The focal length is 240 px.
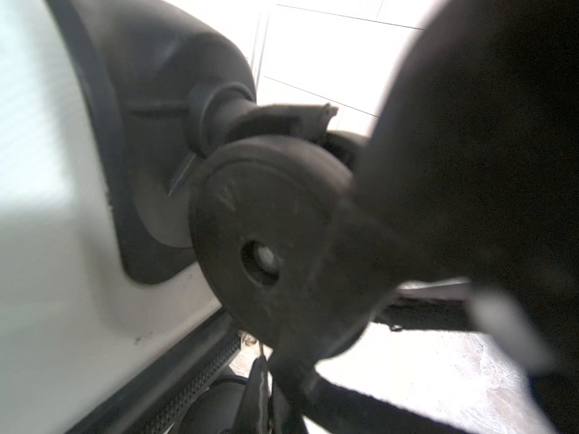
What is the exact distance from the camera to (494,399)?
0.25 metres

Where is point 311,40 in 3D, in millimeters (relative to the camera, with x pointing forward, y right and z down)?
(579, 46, -374)

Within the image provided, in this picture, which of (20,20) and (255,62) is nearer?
(20,20)

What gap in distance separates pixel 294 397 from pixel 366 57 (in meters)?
0.61

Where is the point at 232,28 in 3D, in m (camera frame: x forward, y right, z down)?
(0.539, -0.127, -0.383)

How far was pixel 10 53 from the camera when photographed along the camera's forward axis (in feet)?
0.15

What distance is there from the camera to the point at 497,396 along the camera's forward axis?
0.26 meters

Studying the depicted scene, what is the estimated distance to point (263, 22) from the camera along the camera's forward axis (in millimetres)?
592

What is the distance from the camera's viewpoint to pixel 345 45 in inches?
21.54

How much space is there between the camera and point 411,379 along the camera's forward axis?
0.24 metres

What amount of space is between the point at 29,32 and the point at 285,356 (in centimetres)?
9.1

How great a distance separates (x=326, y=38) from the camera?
561mm

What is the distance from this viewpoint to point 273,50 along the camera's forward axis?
635 millimetres

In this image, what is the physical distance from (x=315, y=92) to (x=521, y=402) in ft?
1.98

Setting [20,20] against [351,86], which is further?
[351,86]

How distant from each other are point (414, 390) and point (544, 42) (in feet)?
0.91

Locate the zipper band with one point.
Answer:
(192, 379)
